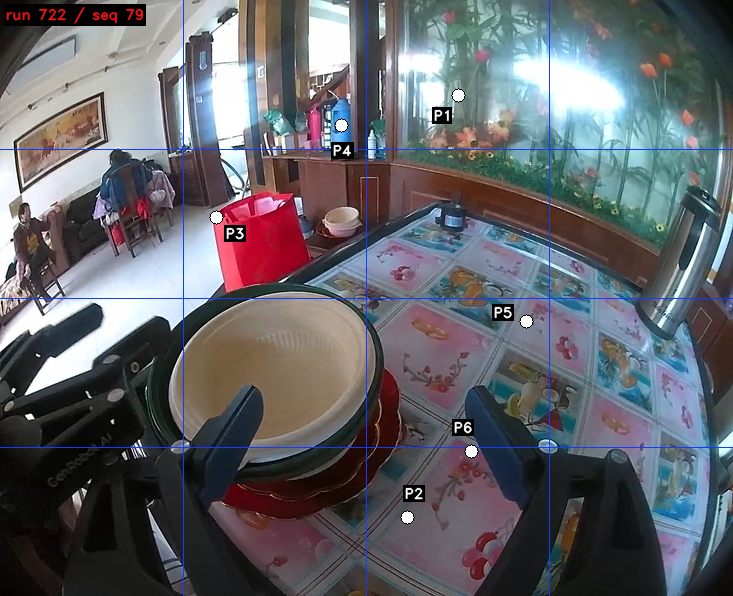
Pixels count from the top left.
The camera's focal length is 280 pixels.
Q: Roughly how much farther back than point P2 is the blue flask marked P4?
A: 122.4 cm.
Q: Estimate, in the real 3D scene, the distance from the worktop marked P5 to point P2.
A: 31.3 cm.
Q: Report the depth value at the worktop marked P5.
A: 36.6 cm.
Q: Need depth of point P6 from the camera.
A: 22.9 cm.
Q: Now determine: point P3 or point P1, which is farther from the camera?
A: Point P1.
